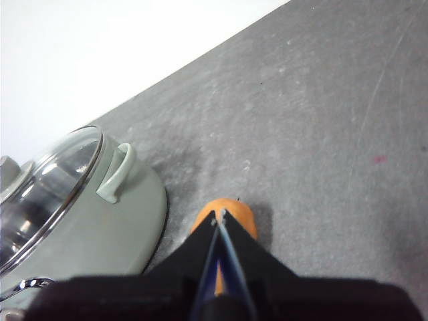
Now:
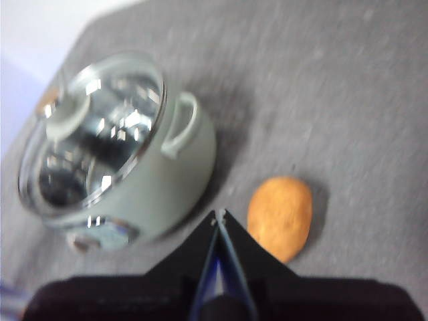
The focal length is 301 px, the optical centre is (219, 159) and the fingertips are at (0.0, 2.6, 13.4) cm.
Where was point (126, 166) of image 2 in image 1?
[54, 216]
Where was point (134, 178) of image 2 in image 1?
[66, 223]
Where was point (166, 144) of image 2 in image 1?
[102, 185]
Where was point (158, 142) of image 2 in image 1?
[94, 185]
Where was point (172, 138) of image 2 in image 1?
[109, 180]
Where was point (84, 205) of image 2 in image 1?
[13, 263]
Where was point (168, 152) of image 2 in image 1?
[104, 193]
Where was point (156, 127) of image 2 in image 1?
[91, 171]
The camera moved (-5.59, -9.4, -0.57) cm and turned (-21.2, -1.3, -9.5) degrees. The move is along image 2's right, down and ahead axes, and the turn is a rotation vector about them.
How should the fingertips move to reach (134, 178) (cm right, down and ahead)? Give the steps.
Same point in image 1: (66, 223)
Lens distortion: small
With the camera's turn undone = (66, 223) rotated by (21.2, 1.3, 9.5) degrees = (75, 85)
Parallax in y = 85 - 178 = -93 px
Pixels from centre = 85 - 159 = -74 px
Depth = (focal length * move down - pixels from centre * move ahead) / parallax = (301 * (-9.4) - (-74) * (-0.57)) / (-93) = (-2829.4 - 42.18) / (-93) = -2871.58 / (-93) = 30.9 cm
Right of the camera = (x - centre x) * depth / focal length = (134 - 219) * 30.9 / 301 = -8.7 cm
Down from the camera = (y - centre y) * depth / focal length = (178 - 159) * 30.9 / 301 = 2.0 cm
From the fingertips = (right, down, depth) - fingertips = (-8.7, 2.0, 30.9) - (0.0, 2.6, 13.4) = (-8.7, -0.6, 17.5) cm
Between the fingers? no
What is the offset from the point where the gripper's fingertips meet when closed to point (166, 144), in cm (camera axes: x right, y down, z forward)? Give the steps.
Same point in image 1: (102, 185)
Lens distortion: small
With the camera's turn undone = (102, 185) rotated by (21.2, 1.3, 9.5) degrees = (111, 51)
Parallax in y = 51 - 144 = -93 px
Pixels from centre = 51 - 159 = -108 px
Depth = (focal length * move down - pixels from centre * move ahead) / parallax = (301 * (-9.4) - (-108) * (-0.57)) / (-93) = (-2829.4 - 61.56) / (-93) = -2890.96 / (-93) = 31.1 cm
Right of the camera = (x - centre x) * depth / focal length = (166 - 219) * 31.1 / 301 = -5.5 cm
Down from the camera = (y - centre y) * depth / focal length = (144 - 159) * 31.1 / 301 = -1.5 cm
From the fingertips = (right, down, depth) - fingertips = (-5.5, -1.5, 31.1) - (0.0, 2.6, 13.4) = (-5.5, -4.1, 17.7) cm
Between the fingers? no
